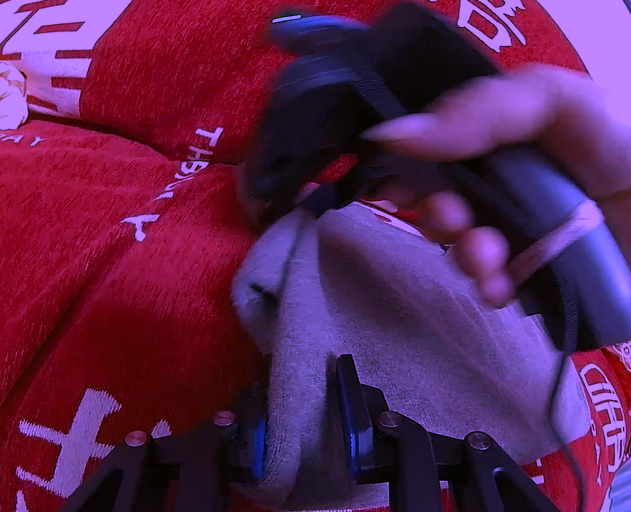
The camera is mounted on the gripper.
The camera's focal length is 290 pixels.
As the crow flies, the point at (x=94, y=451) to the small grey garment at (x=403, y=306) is 20.6 cm.
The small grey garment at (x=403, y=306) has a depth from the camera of 20.1 cm.
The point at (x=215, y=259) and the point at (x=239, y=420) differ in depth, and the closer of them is the point at (x=239, y=420).
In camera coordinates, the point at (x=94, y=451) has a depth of 7.4 cm.
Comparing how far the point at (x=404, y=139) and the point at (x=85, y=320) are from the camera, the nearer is the point at (x=404, y=139).
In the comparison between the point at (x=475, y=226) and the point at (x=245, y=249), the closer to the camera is the point at (x=475, y=226).
